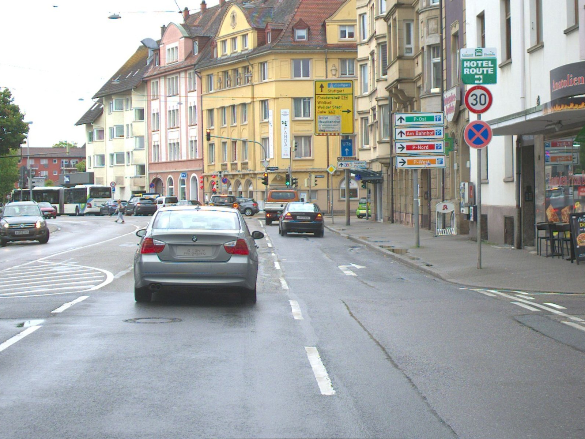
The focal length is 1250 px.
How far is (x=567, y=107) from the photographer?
26.1m

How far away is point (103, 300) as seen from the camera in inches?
704

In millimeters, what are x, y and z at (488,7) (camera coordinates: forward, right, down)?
(39331, 6172, -6631)

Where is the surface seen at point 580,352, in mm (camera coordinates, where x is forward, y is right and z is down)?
(12465, 2869, 1318)

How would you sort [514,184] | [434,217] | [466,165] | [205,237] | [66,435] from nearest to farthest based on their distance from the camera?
[66,435] → [205,237] → [514,184] → [466,165] → [434,217]

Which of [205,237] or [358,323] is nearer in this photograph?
[358,323]

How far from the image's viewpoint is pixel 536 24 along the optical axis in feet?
107

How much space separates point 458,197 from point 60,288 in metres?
28.2

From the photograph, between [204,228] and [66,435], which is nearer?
[66,435]

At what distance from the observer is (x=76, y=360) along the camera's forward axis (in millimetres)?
11575

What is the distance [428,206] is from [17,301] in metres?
40.4

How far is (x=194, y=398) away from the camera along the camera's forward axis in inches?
373

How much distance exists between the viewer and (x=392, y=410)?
8.97m

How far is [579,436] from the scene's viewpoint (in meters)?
8.06

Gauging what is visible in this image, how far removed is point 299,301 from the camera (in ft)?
59.4

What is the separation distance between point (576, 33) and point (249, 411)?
21452 mm

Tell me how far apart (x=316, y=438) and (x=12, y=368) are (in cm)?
412

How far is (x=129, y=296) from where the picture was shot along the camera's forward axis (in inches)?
749

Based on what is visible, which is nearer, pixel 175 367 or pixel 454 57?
pixel 175 367

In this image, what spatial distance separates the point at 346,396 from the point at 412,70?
46648 mm

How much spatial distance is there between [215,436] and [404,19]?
166 ft

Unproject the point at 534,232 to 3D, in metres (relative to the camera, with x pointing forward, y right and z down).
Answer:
(33.23, 6.43, 0.35)

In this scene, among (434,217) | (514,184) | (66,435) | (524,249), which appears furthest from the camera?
(434,217)
